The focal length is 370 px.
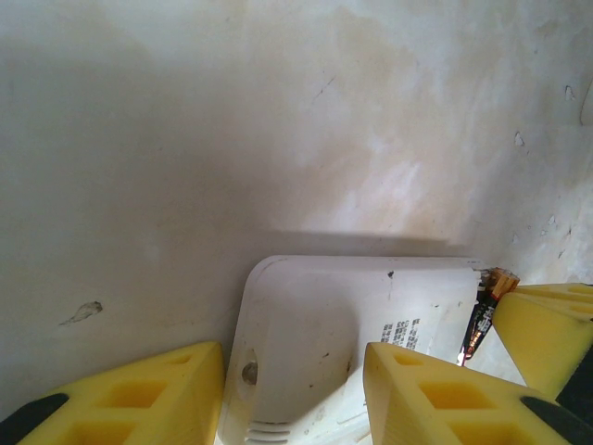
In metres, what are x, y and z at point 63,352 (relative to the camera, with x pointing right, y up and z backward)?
(-0.044, -0.025, -0.070)

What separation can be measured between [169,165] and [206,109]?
1.4 centimetres

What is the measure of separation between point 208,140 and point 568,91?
19.7cm

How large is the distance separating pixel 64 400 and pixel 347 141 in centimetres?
8.6

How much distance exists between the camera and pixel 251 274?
0.290ft

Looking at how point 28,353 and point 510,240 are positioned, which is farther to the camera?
point 510,240

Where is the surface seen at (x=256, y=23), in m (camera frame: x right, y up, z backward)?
(-0.007, 0.043, -0.077)

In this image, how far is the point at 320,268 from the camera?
87mm

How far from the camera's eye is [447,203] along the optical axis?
14.0 centimetres

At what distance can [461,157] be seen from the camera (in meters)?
0.138

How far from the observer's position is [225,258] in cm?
8.6

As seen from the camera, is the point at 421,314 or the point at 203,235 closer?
the point at 203,235

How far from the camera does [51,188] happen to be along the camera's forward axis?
2.44 inches

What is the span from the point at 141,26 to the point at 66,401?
0.067 m

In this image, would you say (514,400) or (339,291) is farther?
(339,291)

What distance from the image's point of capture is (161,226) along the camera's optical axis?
7.5cm

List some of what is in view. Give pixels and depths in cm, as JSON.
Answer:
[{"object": "white remote control", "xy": [314, 324], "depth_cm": 8.4}]

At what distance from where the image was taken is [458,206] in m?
0.146
